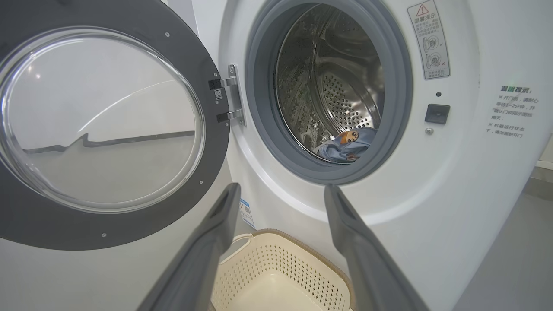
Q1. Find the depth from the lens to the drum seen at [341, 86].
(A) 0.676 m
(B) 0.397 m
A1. A

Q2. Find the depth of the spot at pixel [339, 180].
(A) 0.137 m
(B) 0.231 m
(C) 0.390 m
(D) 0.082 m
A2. C

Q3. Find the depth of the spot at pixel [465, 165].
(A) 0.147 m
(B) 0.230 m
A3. B

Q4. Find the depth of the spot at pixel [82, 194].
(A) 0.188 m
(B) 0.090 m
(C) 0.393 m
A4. C

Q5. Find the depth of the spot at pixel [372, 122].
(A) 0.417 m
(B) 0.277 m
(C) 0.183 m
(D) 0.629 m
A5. D

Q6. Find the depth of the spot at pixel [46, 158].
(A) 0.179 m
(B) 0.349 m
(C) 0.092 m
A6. B

